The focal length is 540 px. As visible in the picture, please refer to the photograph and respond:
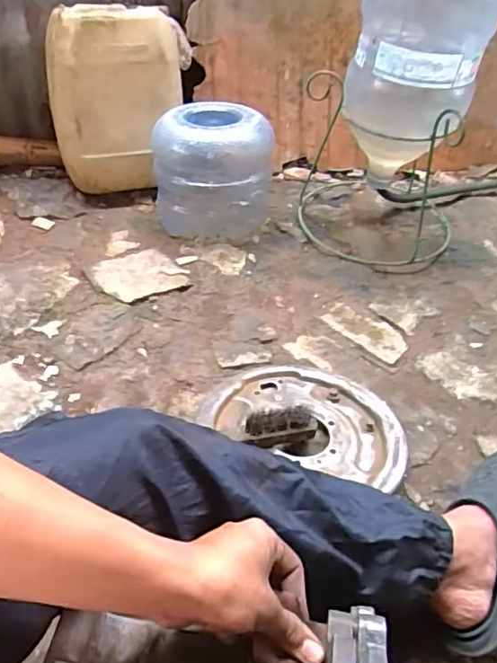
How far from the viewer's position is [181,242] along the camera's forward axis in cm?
117.0

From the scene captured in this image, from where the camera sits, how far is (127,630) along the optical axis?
436 millimetres

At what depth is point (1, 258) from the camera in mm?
1082

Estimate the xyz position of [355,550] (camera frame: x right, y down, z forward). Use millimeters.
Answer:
(107, 218, 575)

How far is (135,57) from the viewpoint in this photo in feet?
3.52

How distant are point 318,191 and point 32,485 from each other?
1.14m

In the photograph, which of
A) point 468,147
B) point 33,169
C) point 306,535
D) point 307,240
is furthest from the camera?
point 468,147

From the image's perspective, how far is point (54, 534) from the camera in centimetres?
33.5

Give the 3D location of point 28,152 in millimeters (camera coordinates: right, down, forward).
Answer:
(-558, -454, 1313)

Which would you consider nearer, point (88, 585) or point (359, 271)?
point (88, 585)

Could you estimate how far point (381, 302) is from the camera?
1076 mm

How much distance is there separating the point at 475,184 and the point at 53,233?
3.525 feet

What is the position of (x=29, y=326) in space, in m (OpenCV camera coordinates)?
(-0.397, -0.010, 0.965)

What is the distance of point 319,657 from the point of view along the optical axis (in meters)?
0.41

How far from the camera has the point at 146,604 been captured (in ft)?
1.21

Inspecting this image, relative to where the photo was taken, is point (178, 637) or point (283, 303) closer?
point (178, 637)

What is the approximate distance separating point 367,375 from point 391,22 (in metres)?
0.67

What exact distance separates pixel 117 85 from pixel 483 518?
102.1cm

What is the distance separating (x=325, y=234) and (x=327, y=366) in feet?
1.28

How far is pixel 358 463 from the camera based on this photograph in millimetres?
786

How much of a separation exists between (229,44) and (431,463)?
102.5cm

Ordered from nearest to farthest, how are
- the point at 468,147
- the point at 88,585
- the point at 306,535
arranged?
the point at 88,585 < the point at 306,535 < the point at 468,147

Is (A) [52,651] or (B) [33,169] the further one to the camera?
(B) [33,169]
